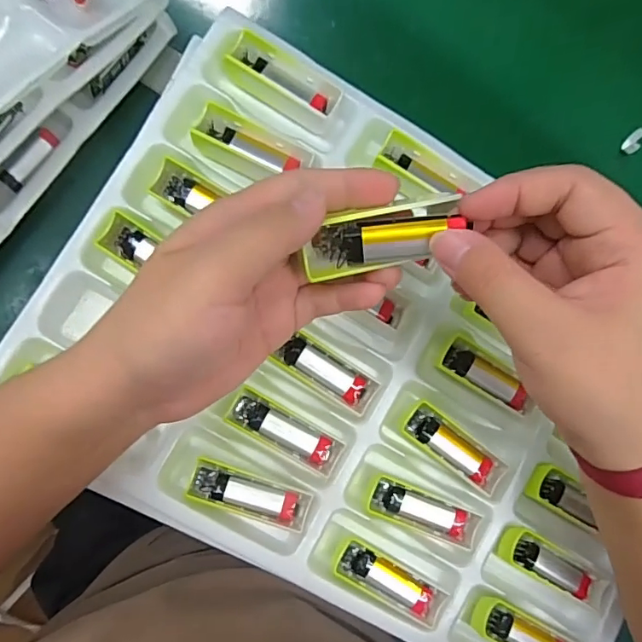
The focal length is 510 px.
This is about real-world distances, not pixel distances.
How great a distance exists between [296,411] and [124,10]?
333mm

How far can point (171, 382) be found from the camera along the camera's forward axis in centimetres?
21.0

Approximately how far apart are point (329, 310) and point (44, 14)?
32.5 cm

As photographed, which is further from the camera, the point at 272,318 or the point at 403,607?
the point at 403,607

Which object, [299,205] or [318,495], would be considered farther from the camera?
[318,495]

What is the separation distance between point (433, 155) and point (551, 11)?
456 millimetres

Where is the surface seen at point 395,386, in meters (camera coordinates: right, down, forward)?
(0.051, 0.048, 0.343)

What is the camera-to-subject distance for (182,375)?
209mm

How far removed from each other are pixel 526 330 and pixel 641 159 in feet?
2.129

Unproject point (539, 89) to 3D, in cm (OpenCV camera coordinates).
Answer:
(29.4, -29.9, 73.8)

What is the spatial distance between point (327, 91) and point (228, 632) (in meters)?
0.365

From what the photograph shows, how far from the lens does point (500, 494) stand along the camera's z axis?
34.1cm

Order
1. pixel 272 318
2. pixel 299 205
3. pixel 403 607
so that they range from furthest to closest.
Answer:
pixel 403 607 → pixel 272 318 → pixel 299 205

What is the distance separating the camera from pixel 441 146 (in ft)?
1.267

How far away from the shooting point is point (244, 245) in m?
0.207

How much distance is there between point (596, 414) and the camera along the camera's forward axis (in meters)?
0.209

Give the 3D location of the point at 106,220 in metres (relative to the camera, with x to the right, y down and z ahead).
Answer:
(-0.136, -0.060, 0.339)

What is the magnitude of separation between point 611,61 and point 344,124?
503mm

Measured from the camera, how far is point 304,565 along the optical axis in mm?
314

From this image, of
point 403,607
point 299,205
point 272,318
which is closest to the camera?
point 299,205

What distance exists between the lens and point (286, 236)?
215mm

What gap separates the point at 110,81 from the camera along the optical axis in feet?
1.476
